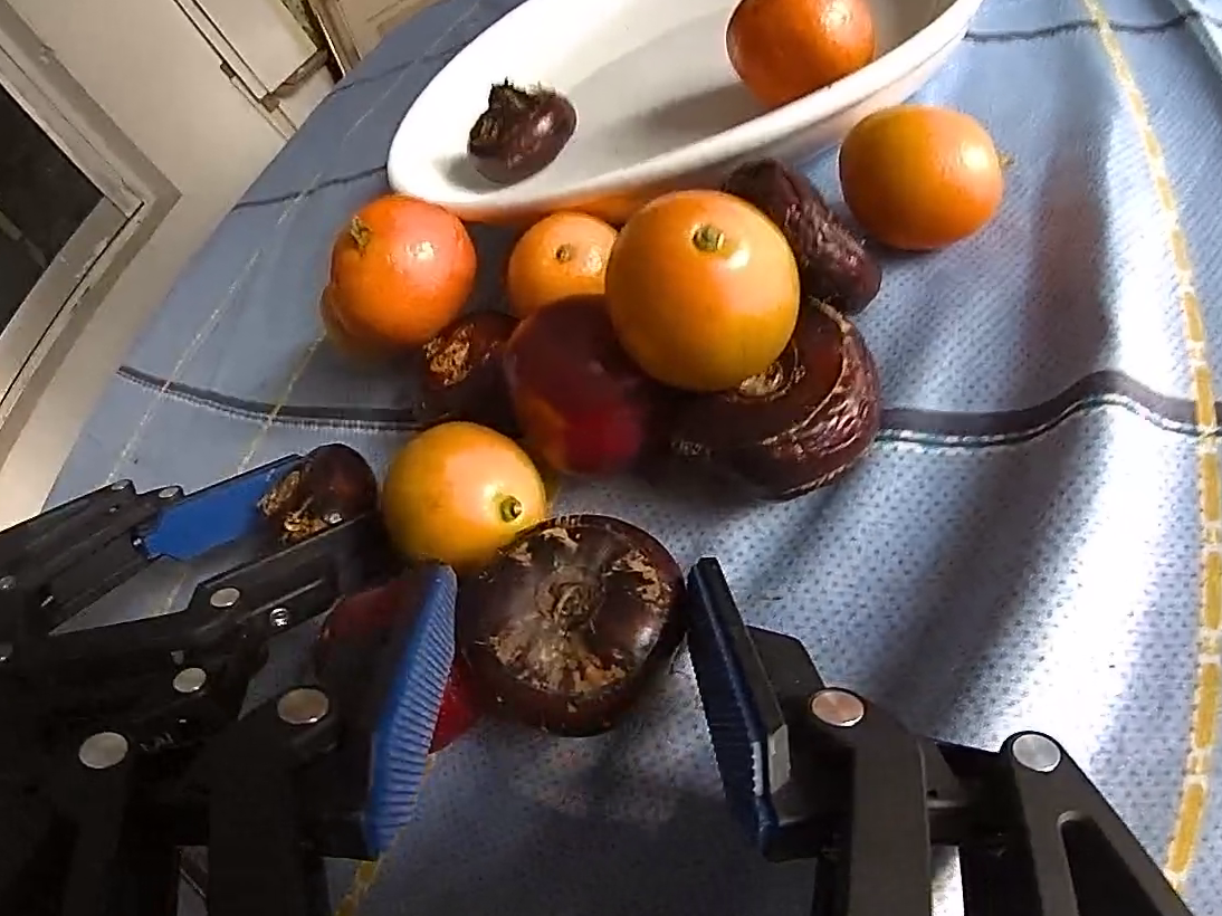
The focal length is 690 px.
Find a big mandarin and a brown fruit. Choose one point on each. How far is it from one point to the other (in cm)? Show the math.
Big mandarin: pixel (702, 280), depth ≈ 11.2 cm
Brown fruit: pixel (565, 622), depth ≈ 11.4 cm
Gap in the image plane ≈ 6.2 cm
Depth gap = 11.4 - 11.2 = 0.2 cm
Total distance = √(gap in the image plane² + depth gap²) = √(6.2² + 0.2²) = 6.2 cm
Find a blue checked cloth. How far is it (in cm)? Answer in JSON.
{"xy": [1155, 507], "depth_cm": 8.8}
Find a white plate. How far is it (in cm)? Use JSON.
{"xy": [627, 38], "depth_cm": 30.4}
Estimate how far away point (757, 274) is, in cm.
11.2
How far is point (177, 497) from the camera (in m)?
0.18
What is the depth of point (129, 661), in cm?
11.4
